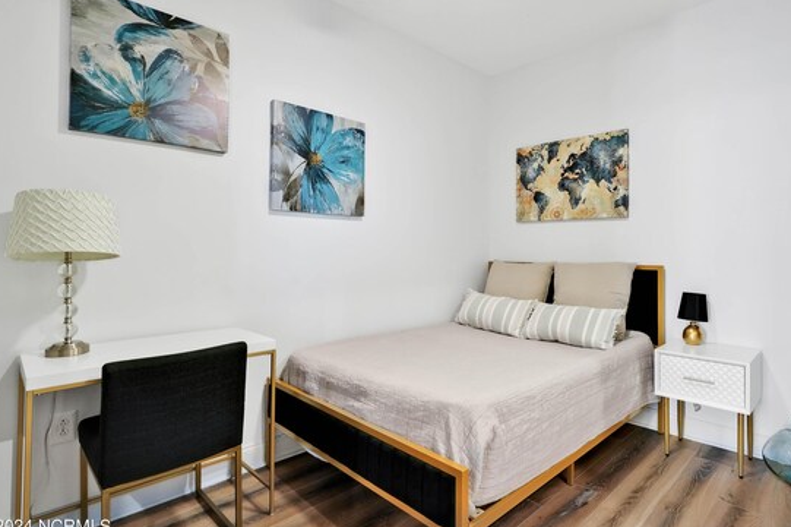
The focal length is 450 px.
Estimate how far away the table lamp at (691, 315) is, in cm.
260.5
